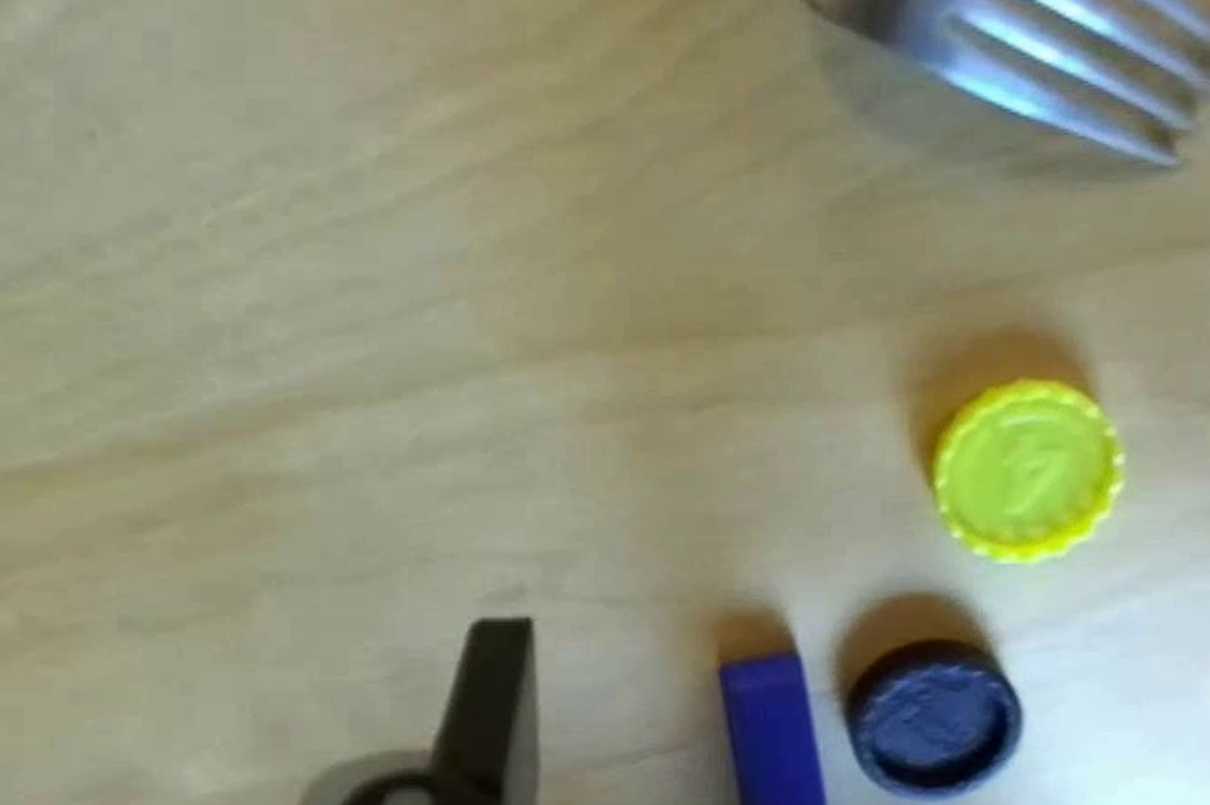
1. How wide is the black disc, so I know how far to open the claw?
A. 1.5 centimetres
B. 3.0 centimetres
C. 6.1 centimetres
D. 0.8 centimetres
B
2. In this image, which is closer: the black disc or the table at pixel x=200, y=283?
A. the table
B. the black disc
A
